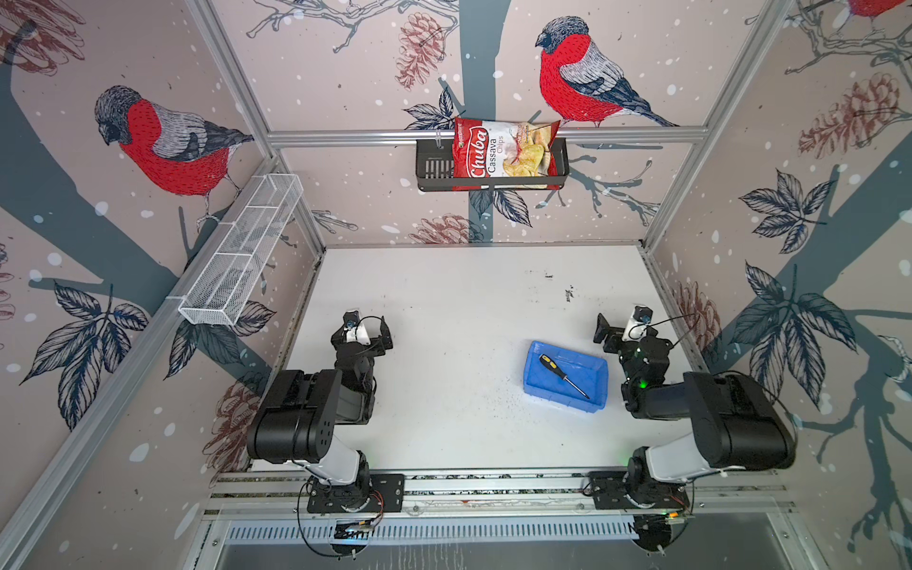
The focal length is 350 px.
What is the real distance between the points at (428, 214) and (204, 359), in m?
0.73
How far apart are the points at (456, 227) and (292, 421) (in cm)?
86.9
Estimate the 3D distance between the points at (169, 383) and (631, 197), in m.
1.29
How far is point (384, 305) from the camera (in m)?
1.07
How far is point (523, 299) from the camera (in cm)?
108.7
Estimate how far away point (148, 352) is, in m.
0.57
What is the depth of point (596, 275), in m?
1.16
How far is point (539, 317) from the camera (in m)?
1.05
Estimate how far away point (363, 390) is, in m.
0.72
